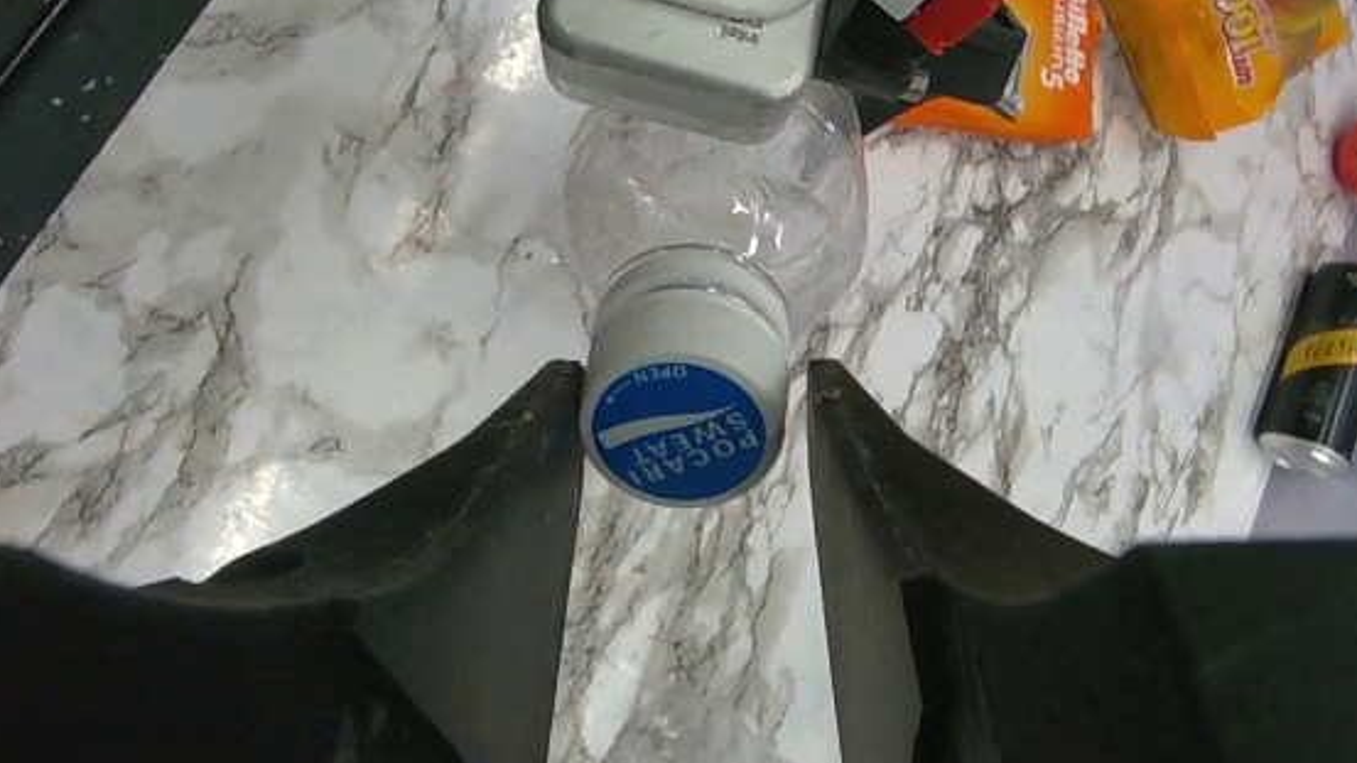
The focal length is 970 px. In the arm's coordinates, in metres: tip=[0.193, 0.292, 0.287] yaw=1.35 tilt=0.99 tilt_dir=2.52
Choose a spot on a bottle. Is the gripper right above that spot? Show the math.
Bottle: pixel (712, 246)
Where the gripper would land: (693, 385)
Gap right in the picture: about 0.006 m
Gap up in the picture: about 0.022 m
Picture right, in the arm's axes = (cos(yaw), sin(yaw)) = (cos(1.35), sin(1.35)) = (0.219, 0.976)
Picture up, in the arm's axes = (-sin(yaw), cos(yaw)) = (-0.976, 0.219)
Move = gap right * picture right + gap up * picture up = 0.006 * (0.219, 0.976) + 0.022 * (-0.976, 0.219) = (-0.020, 0.011) m
New position = tip + move = (0.193, 0.292) + (-0.020, 0.011) = (0.173, 0.303) m
Length of the move = sqrt((-0.020)^2 + 0.011^2) = 0.023 m
Lined up (within 0.02 m)? 0.023 >= 0.02, so no
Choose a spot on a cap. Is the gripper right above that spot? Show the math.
Cap: pixel (690, 344)
Where the gripper would land: (693, 385)
Gap right in the picture: about -0.008 m
Gap up in the picture: about 0.008 m
Picture right, in the arm's axes = (cos(yaw), sin(yaw)) = (cos(1.35), sin(1.35)) = (0.219, 0.976)
Picture up, in the arm's axes = (-sin(yaw), cos(yaw)) = (-0.976, 0.219)
Move = gap right * picture right + gap up * picture up = -0.008 * (0.219, 0.976) + 0.008 * (-0.976, 0.219) = (-0.010, -0.006) m
New position = tip + move = (0.193, 0.292) + (-0.010, -0.006) = (0.183, 0.286) m
Length of the move = sqrt((-0.010)^2 + (-0.006)^2) = 0.012 m
Lined up (within 0.02 m)? 0.012 < 0.02, so yes
